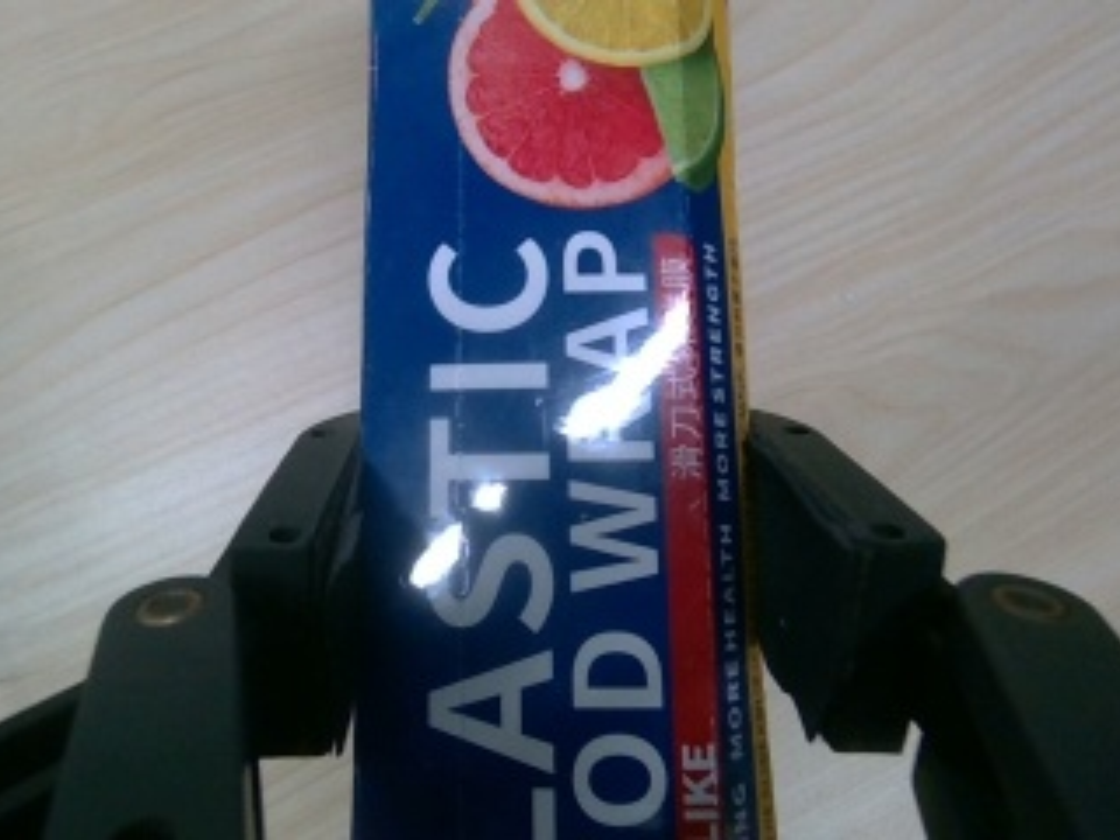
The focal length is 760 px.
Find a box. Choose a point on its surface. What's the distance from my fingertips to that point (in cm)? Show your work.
Where the fingertips would meet: pixel (544, 470), depth: about 11.4 cm
Box: pixel (558, 708), depth: about 8.3 cm
Ahead = object depth - fingertip depth = 8.3 - 11.4 = -3.1 cm
Right of the fingertips: about -0.1 cm
Down from the fingertips: about 2.4 cm
Total distance = sqrt(ahead^2 + right^2 + down^2) = sqrt((-3.1)^2 + (-0.1)^2 + 2.4^2) = 3.9 cm
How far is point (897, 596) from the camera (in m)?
0.070
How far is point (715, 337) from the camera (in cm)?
9.2
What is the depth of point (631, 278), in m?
0.094
